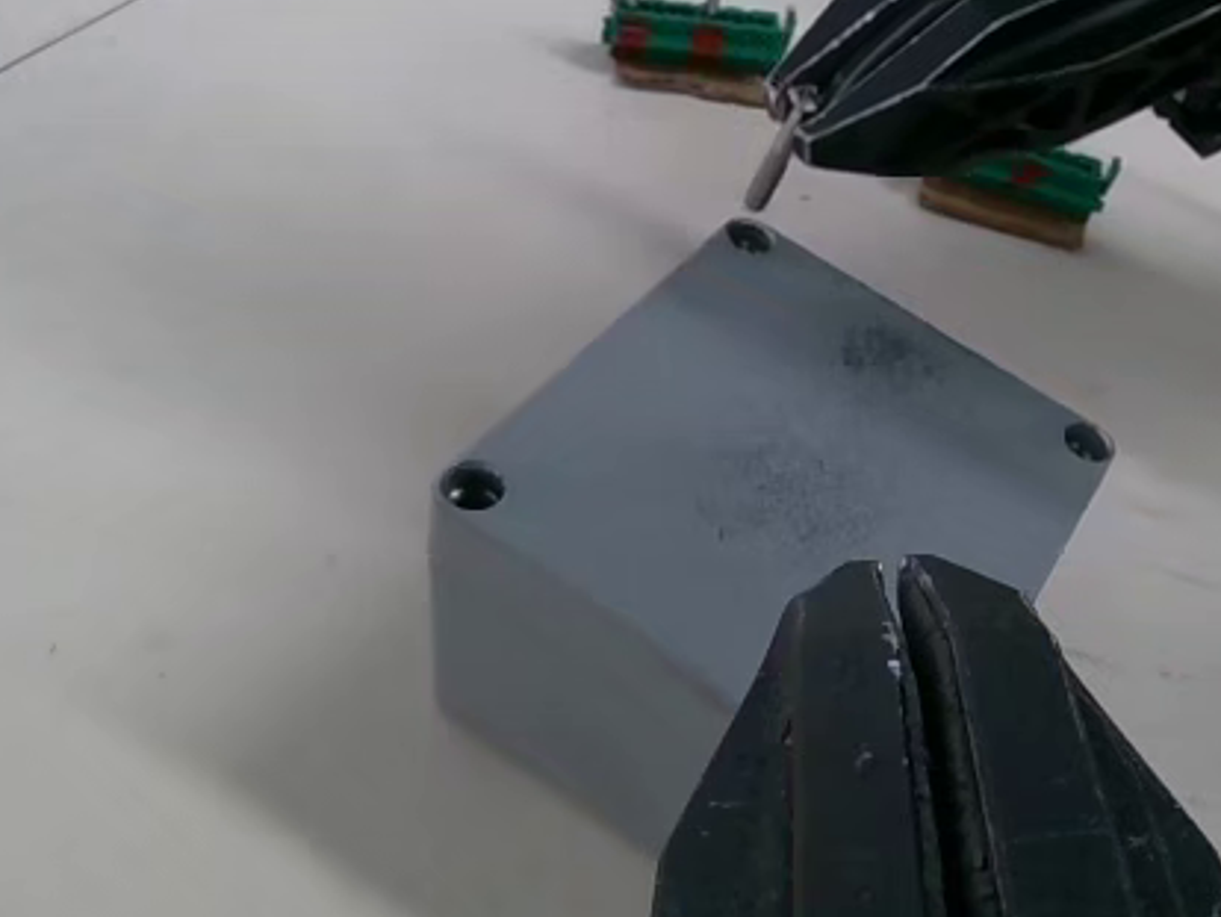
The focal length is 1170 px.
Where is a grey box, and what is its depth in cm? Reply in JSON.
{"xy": [765, 426], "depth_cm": 15.7}
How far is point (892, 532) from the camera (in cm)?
15.2
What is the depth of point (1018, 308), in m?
0.269
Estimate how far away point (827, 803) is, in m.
0.064
